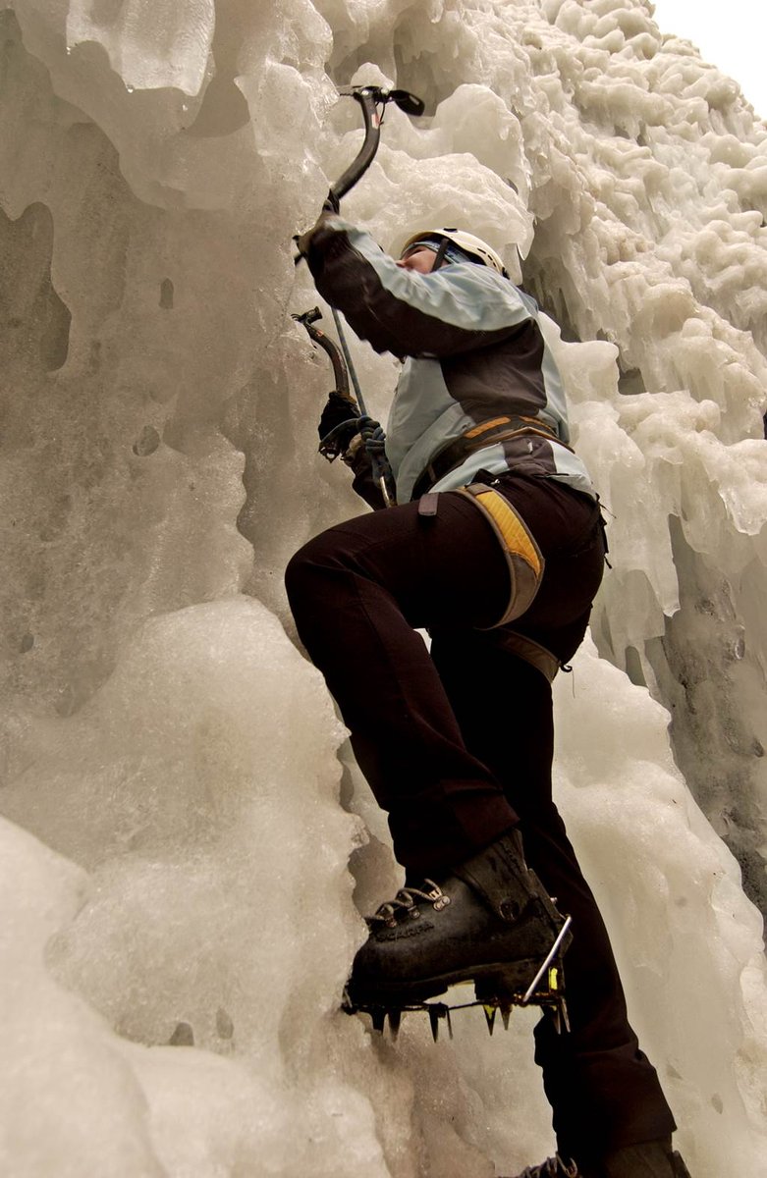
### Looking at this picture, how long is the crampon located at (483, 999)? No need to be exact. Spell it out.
thirty-two centimetres

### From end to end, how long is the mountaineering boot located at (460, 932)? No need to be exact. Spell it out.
thirty-one centimetres

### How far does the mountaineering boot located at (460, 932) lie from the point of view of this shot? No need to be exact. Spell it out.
two hundred centimetres

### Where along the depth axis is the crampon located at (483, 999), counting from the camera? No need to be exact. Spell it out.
two hundred eight centimetres

